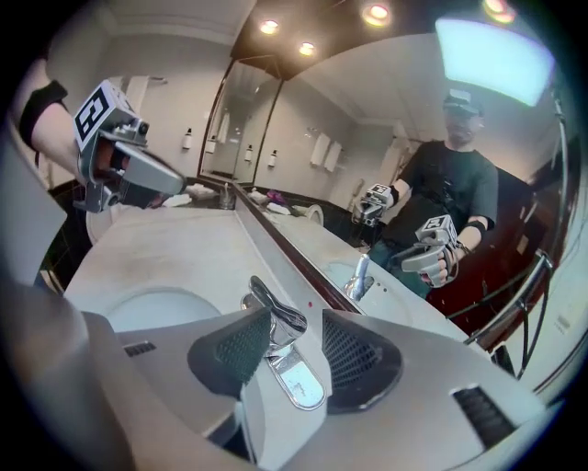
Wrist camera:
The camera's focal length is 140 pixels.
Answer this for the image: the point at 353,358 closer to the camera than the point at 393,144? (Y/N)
Y.
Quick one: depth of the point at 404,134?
About 124.2 cm.
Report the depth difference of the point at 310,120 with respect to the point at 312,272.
About 94.2 cm.
